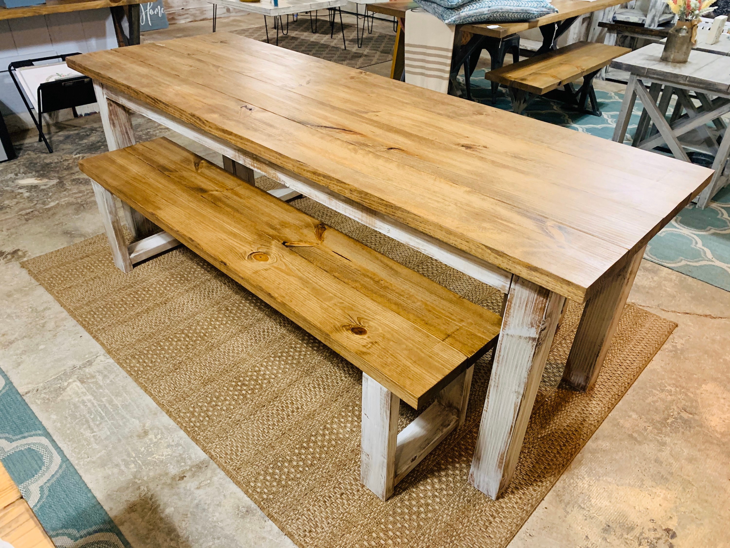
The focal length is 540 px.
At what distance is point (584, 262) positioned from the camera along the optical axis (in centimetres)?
104

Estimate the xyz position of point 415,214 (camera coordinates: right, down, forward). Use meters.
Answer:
(0.11, -0.13, 1.18)

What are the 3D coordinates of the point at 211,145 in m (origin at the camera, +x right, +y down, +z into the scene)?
(-0.52, -0.44, 1.84)

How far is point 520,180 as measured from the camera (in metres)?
1.33

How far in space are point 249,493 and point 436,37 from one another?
9.26 ft

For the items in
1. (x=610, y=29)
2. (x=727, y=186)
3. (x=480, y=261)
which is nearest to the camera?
(x=480, y=261)

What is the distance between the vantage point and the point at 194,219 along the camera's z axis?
178cm

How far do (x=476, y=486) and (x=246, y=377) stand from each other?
33.1 inches

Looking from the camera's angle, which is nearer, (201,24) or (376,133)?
(376,133)

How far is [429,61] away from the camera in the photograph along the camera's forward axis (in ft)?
11.1

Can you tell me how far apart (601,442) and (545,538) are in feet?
1.34

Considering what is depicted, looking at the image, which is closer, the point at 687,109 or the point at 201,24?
the point at 687,109

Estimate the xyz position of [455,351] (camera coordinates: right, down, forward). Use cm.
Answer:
(21, 18, 126)

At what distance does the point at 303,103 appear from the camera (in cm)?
177

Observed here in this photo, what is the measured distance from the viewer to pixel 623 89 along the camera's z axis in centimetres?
477

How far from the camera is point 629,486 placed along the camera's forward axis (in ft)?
5.08

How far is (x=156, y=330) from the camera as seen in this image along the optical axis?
2061 mm

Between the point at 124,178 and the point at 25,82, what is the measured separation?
187cm

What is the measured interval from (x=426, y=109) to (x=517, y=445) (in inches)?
41.9

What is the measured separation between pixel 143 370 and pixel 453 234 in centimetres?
129

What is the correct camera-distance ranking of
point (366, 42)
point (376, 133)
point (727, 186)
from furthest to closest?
point (366, 42), point (727, 186), point (376, 133)

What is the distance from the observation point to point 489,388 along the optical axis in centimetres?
134
